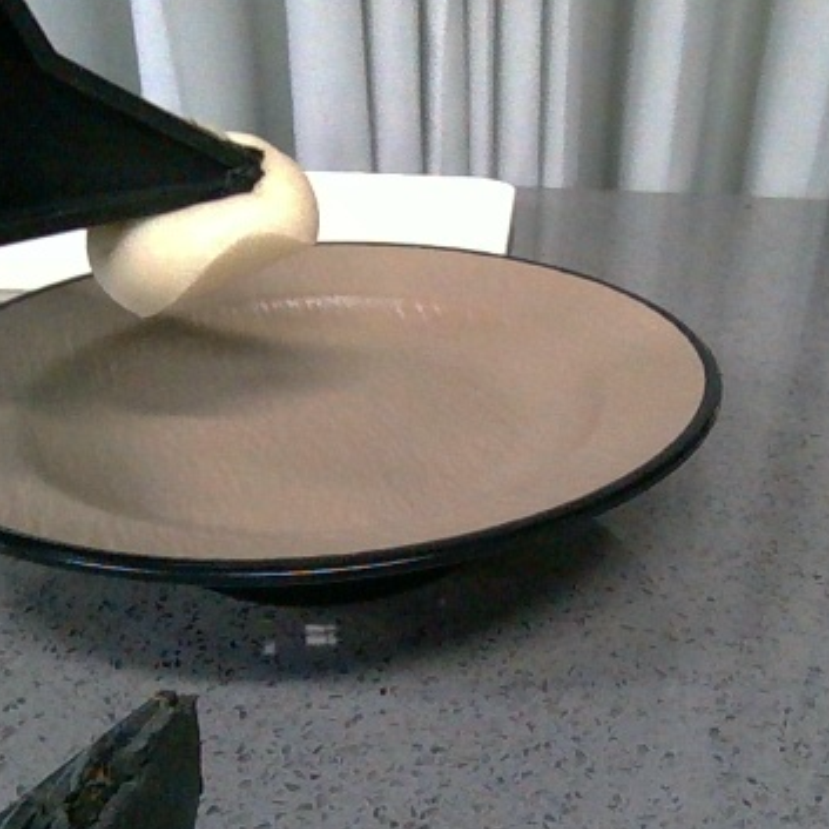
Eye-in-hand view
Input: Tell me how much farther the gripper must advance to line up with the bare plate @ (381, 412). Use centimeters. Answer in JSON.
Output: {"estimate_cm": 19.6}
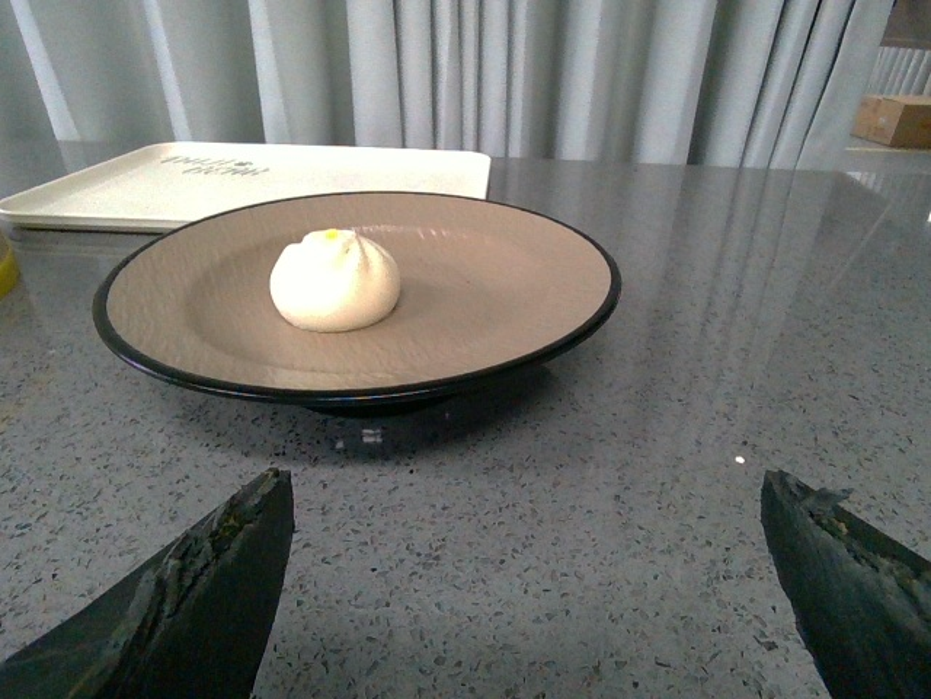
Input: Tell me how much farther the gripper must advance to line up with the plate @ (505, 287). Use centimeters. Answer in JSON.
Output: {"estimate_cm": 19.4}
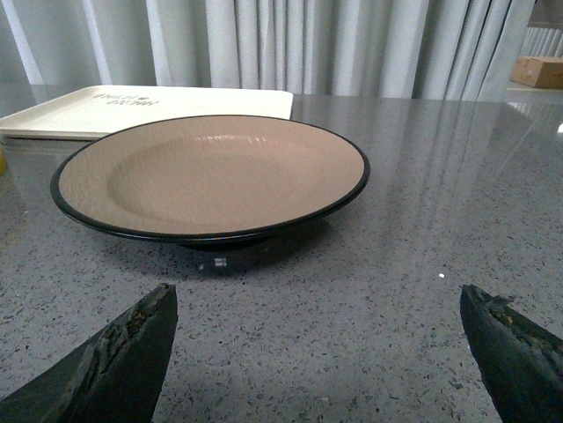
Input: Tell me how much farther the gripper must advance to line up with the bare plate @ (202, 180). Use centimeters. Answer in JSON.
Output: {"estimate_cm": 19.5}
